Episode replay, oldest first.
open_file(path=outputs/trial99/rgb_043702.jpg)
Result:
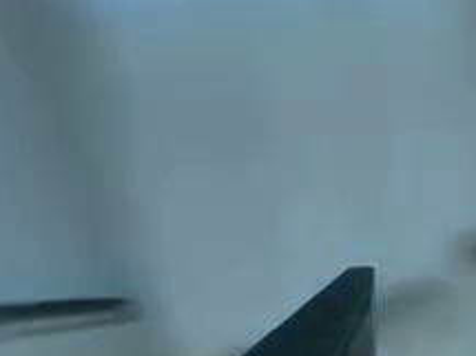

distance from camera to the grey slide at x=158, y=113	20.3 cm.
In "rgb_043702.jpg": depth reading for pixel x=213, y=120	20.5 cm.
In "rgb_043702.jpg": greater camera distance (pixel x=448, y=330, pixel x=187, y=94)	Pixel x=448, y=330.
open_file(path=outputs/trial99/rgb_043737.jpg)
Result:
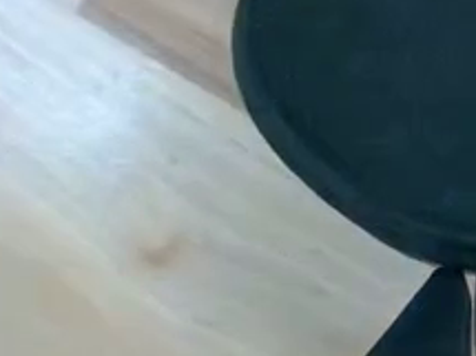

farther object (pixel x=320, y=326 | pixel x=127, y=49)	Pixel x=127, y=49.
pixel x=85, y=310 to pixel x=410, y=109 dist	8.4 cm.
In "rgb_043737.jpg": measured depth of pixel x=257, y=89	13.4 cm.
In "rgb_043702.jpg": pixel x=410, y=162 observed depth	21.5 cm.
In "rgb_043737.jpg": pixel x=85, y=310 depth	16.4 cm.
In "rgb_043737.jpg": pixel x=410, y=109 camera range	12.1 cm.
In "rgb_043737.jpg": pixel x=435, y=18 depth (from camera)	12.2 cm.
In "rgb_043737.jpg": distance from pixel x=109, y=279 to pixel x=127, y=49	5.0 cm.
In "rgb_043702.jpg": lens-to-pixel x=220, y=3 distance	19.0 cm.
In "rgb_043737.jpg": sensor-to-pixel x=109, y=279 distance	16.3 cm.
